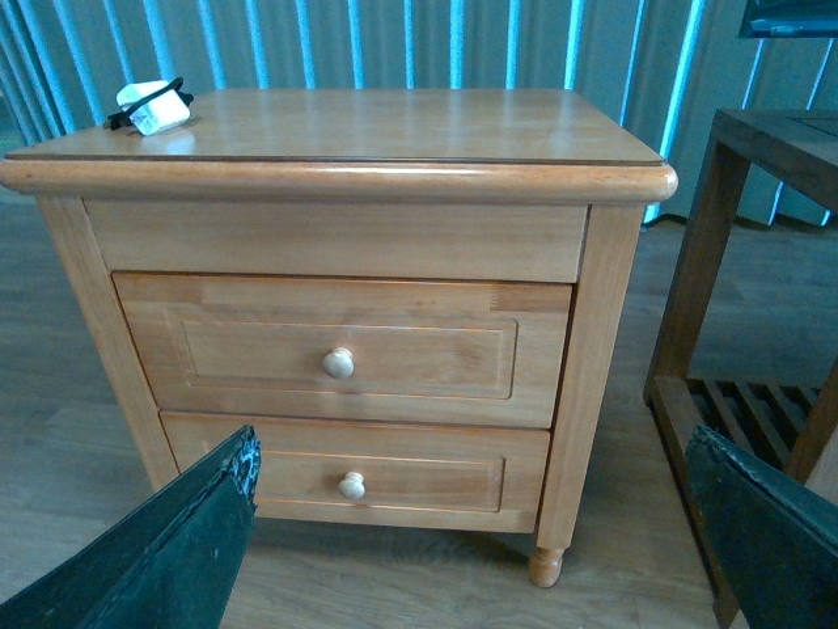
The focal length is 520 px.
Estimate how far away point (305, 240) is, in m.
0.39
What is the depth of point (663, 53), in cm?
119.7
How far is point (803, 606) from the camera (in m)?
0.07
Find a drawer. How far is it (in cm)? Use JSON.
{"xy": [228, 343], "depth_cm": 44.4}
